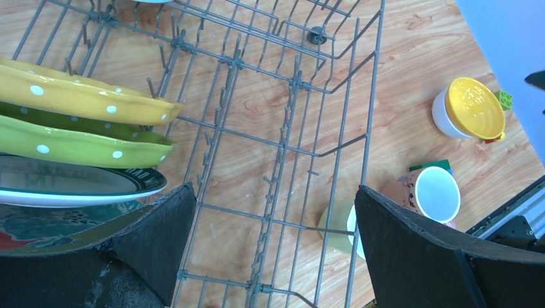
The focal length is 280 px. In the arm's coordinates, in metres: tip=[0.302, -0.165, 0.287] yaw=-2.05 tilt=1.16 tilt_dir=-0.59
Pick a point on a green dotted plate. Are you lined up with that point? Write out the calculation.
Green dotted plate: pixel (48, 136)
Spot straight below the gripper: (226, 214)
Error right in the picture ≈ -0.142 m
Error up in the picture ≈ 0.039 m
Picture right, in the arm's axes = (cos(yaw), sin(yaw)) = (cos(-2.05), sin(-2.05)) = (-0.461, -0.887)
Picture up, in the arm's axes = (-sin(yaw), cos(yaw)) = (0.887, -0.461)
Move = error right × picture right + error up × picture up = -0.142 × (-0.461, -0.887) + 0.039 × (0.887, -0.461) = (0.100, 0.108) m
Target = tip + move = (0.302, -0.165) + (0.100, 0.108) = (0.402, -0.057) m
Length of the move = √(0.100² + 0.108²) = 0.147 m
Lined up (within 0.02 m)? 0.147 ≥ 0.02, so no
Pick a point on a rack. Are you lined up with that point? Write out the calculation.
Rack: pixel (294, 35)
Spot straight below the gripper: (226, 214)
Error right in the picture ≈ 0.101 m
Error up in the picture ≈ 0.321 m
Picture right, in the arm's axes = (cos(yaw), sin(yaw)) = (cos(-2.05), sin(-2.05)) = (-0.461, -0.887)
Picture up, in the arm's axes = (-sin(yaw), cos(yaw)) = (0.887, -0.461)
Move = error right × picture right + error up × picture up = 0.101 × (-0.461, -0.887) + 0.321 × (0.887, -0.461) = (0.238, -0.238) m
Target = tip + move = (0.302, -0.165) + (0.238, -0.238) = (0.540, -0.403) m
Length of the move = √(0.238² + (-0.238)²) = 0.337 m
Lined up (within 0.02 m)? 0.337 ≥ 0.02, so no
